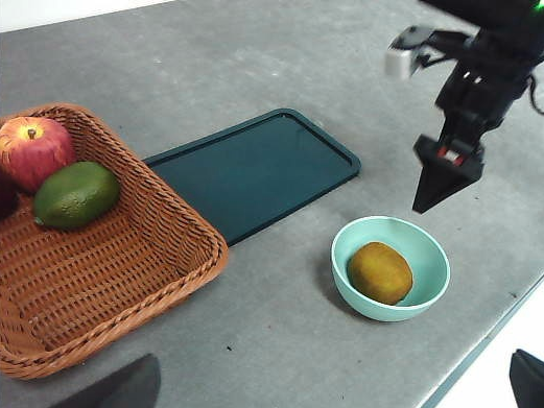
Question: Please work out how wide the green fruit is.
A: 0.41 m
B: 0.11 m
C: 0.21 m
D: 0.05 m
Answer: D

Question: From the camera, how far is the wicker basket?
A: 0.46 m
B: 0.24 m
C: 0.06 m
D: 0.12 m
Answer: A

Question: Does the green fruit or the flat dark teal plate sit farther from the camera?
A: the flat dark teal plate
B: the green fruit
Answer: A

